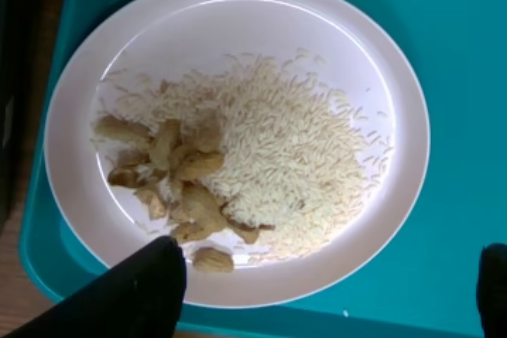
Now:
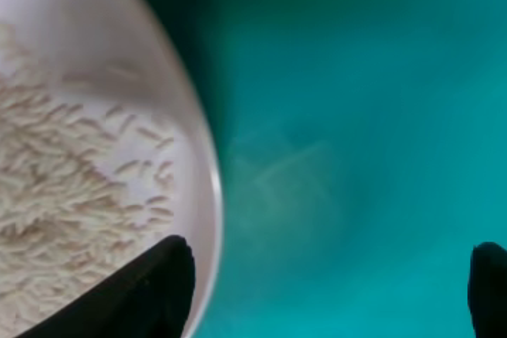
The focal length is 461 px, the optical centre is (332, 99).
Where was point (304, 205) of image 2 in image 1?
[438, 189]
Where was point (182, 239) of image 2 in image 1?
on the gripper
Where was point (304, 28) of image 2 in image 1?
[462, 108]
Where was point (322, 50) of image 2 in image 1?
[467, 118]
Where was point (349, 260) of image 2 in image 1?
[449, 221]
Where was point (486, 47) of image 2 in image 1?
out of view
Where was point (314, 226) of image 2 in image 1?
[439, 200]
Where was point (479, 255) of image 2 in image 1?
on the gripper
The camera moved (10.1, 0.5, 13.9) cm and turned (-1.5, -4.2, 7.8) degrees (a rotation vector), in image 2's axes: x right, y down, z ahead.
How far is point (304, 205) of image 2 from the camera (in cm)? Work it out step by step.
Same point in image 1: (438, 189)
Lens distortion: small
Without the rotation = (438, 189) rotated by (1.5, 4.2, -7.8) degrees = (484, 161)
Disparity in x = 484 − 304 = 180 px
Pixels from centre = 484 − 332 = 152 px
Depth = (focal length × move right − pixels from centre × move ahead) / disparity = (461 × 10.1 − 152 × 13.9) / 180 = (4656.1 − 2112.8) / 180 = 2543.3 / 180 = 14.1 cm
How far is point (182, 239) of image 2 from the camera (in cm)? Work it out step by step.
Same point in image 1: it moves with the camera, so can't triangulate
Depth by eye ≈ 9.2 cm
